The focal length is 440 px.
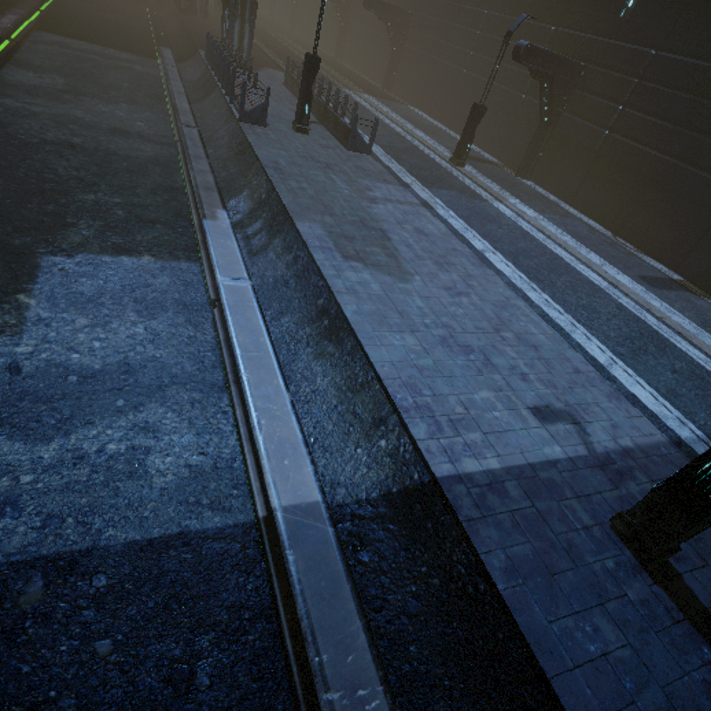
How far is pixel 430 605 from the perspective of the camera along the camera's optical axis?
4.87 m

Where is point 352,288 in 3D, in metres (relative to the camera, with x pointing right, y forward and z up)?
(-0.07, 8.87, 1.30)

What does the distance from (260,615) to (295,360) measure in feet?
14.3

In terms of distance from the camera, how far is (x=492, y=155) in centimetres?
2575

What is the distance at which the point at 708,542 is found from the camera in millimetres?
5955

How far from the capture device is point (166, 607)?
4.51m

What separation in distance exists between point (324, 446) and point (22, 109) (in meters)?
16.0

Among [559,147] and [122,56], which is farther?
[122,56]

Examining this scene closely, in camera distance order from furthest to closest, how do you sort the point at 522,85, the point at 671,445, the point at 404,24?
the point at 404,24, the point at 522,85, the point at 671,445

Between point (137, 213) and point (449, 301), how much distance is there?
8027 millimetres

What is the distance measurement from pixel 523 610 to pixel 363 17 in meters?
47.4

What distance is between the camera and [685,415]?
28.1 ft

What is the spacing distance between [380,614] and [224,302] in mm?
5617

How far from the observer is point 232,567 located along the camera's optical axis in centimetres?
502

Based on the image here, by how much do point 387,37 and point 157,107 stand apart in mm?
24806

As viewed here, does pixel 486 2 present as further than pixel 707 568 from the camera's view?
Yes

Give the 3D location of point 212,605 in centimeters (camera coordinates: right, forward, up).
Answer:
(-157, 464, -276)

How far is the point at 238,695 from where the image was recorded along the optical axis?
4075mm

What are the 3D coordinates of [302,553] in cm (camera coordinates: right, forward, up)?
(-57, 463, -216)

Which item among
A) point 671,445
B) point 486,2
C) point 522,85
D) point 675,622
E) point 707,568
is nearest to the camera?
point 675,622

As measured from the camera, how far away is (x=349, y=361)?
7.53 m

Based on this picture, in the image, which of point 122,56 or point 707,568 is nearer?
point 707,568

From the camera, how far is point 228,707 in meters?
3.98
